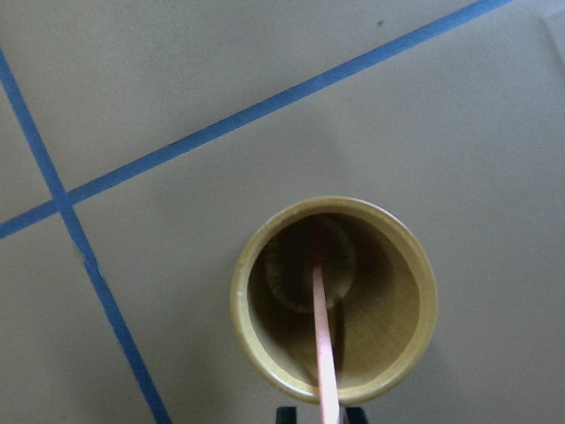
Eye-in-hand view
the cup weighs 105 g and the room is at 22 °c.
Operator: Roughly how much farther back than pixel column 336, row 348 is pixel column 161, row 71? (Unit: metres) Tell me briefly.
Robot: Depth difference is 0.074 m.
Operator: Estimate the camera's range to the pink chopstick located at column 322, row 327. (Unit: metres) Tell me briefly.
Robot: Close to 0.198 m.
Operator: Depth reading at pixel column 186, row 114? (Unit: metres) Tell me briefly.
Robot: Estimated at 0.290 m.
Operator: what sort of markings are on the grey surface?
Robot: crossing blue lines
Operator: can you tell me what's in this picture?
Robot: a pink stick reaches down into a tan cup that's sitting on a grey surface marked with blue lines.
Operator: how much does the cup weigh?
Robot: the cup weighs 105 g.
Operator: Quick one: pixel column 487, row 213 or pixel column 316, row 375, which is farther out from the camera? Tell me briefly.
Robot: That would be pixel column 487, row 213.
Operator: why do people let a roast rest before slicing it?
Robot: resting helps the meat hold on to its juices when it's cut.
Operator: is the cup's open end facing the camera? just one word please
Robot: yes
